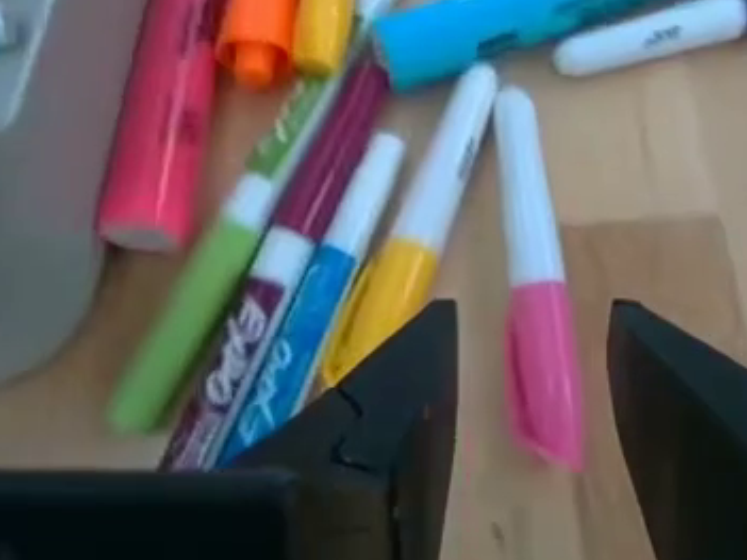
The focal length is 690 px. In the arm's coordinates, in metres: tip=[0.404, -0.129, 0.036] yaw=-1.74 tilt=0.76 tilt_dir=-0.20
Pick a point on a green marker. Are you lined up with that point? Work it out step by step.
Green marker: pixel (226, 248)
Spot straight below the gripper: (518, 381)
Error right in the picture ≈ -0.064 m
Error up in the picture ≈ 0.028 m
Picture right, in the arm's axes = (cos(yaw), sin(yaw)) = (cos(-1.74), sin(-1.74)) = (-0.168, -0.986)
Picture up, in the arm's axes = (-sin(yaw), cos(yaw)) = (0.986, -0.168)
Move = error right × picture right + error up × picture up = -0.064 × (-0.168, -0.986) + 0.028 × (0.986, -0.168) = (0.038, 0.058) m
Goal = tip + move = (0.404, -0.129) + (0.038, 0.058) = (0.442, -0.071) m
Length of the move = √(0.038² + 0.058²) = 0.069 m
Lined up (within 0.02 m)? 0.069 ≥ 0.02, so no
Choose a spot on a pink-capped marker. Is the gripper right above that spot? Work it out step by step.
Pink-capped marker: pixel (543, 350)
Spot straight below the gripper: (518, 381)
Error right in the picture ≈ 0.005 m
Error up in the picture ≈ 0.006 m
Picture right, in the arm's axes = (cos(yaw), sin(yaw)) = (cos(-1.74), sin(-1.74)) = (-0.168, -0.986)
Picture up, in the arm's axes = (-sin(yaw), cos(yaw)) = (0.986, -0.168)
Move = error right × picture right + error up × picture up = 0.005 × (-0.168, -0.986) + 0.006 × (0.986, -0.168) = (0.005, -0.006) m
Goal = tip + move = (0.404, -0.129) + (0.005, -0.006) = (0.409, -0.135) m
Length of the move = √(0.005² + (-0.006)²) = 0.008 m
Lined up (within 0.02 m)? 0.008 < 0.02, so yes
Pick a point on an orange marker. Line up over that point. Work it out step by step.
Orange marker: pixel (260, 18)
Spot straight below the gripper: (518, 381)
Error right in the picture ≈ -0.061 m
Error up in the picture ≈ 0.082 m
Picture right, in the arm's axes = (cos(yaw), sin(yaw)) = (cos(-1.74), sin(-1.74)) = (-0.168, -0.986)
Picture up, in the arm's axes = (-sin(yaw), cos(yaw)) = (0.986, -0.168)
Move = error right × picture right + error up × picture up = -0.061 × (-0.168, -0.986) + 0.082 × (0.986, -0.168) = (0.091, 0.046) m
Goal = tip + move = (0.404, -0.129) + (0.091, 0.046) = (0.495, -0.083) m
Length of the move = √(0.091² + 0.046²) = 0.102 m
Lined up before the move (within 0.02 m)? 0.102 ≥ 0.02, so no
